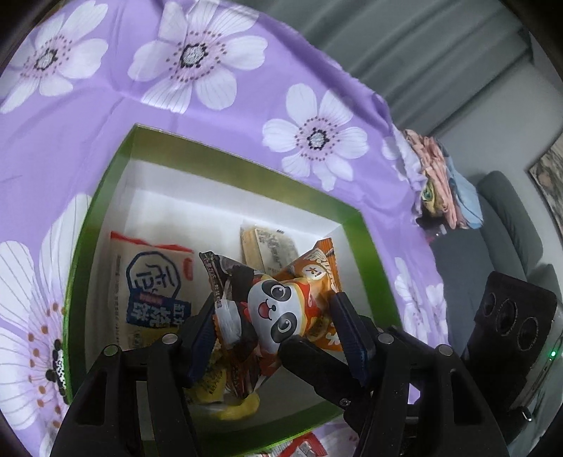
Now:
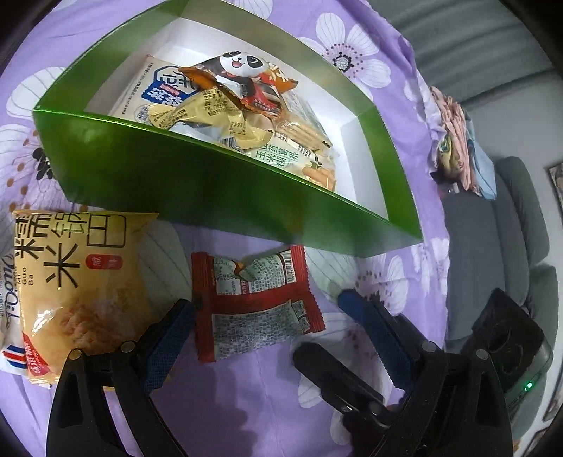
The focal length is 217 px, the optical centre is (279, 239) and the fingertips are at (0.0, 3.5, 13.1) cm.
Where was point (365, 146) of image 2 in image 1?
[349, 252]
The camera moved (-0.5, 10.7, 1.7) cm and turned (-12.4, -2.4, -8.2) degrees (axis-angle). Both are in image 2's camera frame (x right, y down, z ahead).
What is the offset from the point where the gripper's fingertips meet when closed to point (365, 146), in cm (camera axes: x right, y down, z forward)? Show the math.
Match in image 1: (349, 252)
Lens distortion: too large to triangulate
Depth ≈ 24.5 cm
Right of the camera ≈ 11.0 cm
Down from the camera ≈ -12.0 cm
Offset = (right, down, depth) - fingertips = (11.0, -12.0, 24.5) - (0.0, 3.5, 13.1) = (11.0, -15.5, 11.4) cm
Would closing now pinch that exact spot? no
